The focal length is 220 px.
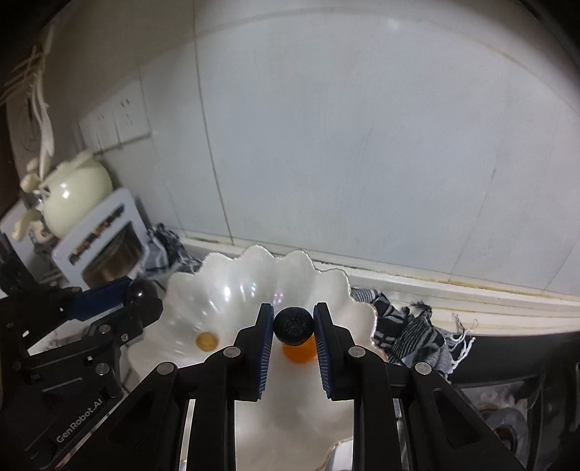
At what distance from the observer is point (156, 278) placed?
33.6cm

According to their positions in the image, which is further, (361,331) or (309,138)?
(361,331)

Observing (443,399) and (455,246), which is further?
(455,246)

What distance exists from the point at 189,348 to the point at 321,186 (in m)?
0.263

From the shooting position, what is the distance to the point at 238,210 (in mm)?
304

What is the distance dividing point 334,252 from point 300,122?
0.575ft

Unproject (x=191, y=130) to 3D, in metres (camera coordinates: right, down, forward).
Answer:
(-0.128, -0.150, 0.233)

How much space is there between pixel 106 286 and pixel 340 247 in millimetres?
266

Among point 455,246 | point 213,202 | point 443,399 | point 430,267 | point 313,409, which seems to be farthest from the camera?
point 213,202

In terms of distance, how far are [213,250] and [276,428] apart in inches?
11.06

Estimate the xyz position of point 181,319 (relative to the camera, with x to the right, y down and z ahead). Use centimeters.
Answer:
(-15.0, 9.4, 26.2)

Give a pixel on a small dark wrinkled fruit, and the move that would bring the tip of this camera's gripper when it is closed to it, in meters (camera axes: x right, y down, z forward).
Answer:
[293, 325], offset (-0.001, 0.002, -0.019)

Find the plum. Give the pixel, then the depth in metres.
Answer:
(140, 288), 0.121 metres

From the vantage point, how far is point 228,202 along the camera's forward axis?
29.8 cm

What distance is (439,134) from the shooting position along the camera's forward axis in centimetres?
16.1

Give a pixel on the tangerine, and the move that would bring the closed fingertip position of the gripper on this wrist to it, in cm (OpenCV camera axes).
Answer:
[297,353], offset (0.4, 8.0, 10.1)

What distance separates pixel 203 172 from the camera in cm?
27.4

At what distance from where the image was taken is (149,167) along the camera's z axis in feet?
0.961

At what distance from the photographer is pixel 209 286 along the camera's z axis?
0.291 m

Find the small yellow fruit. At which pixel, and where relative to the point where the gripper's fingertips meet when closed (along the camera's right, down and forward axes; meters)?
(207,341), offset (-0.110, 0.080, 0.122)

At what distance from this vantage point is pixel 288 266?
301mm
